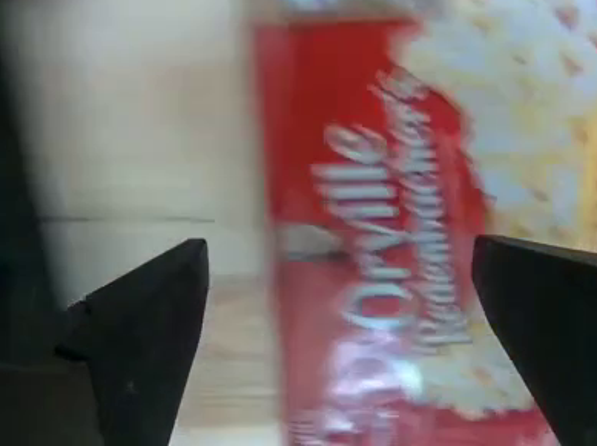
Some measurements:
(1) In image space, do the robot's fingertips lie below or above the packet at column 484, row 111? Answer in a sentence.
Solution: In the image, the robot's fingertips are below the packet at column 484, row 111.
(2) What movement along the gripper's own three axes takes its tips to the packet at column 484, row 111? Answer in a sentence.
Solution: It's 3.0 cm right, 3.2 cm up and 0.7 cm forward.
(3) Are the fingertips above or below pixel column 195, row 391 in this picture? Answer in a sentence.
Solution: In the picture, the fingertips are above pixel column 195, row 391.
